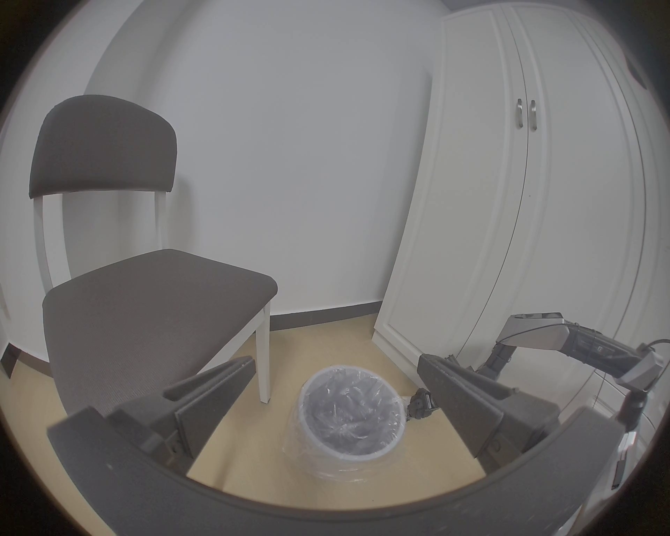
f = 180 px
Q: Which of the spot at (500, 236) and the spot at (248, 204) is at the front, depth-wise? Reply in plain English.
A: Comparing the spot at (500, 236) and the spot at (248, 204), the smaller distance from the camera belongs to the spot at (500, 236).
Q: depth of the spot at (282, 247) relative to the spot at (177, 198), how much more
Reply in plain English.
A: Compared with the spot at (177, 198), the spot at (282, 247) is farther from the lens by 25.3 centimetres.
Q: From where this photo was taken, how far away is the spot at (429, 350)? Reply in plain English.
A: As far as I can tell, the spot at (429, 350) is 59.7 centimetres from the camera.
Q: What's the range from the camera to the spot at (491, 297)? Reply in plain English.
A: The depth of the spot at (491, 297) is 41.6 centimetres.
Q: How far does the camera sit from the spot at (216, 143)? Reply in plain English.
A: Along the camera's viewing axis, the spot at (216, 143) is 43.6 centimetres out.
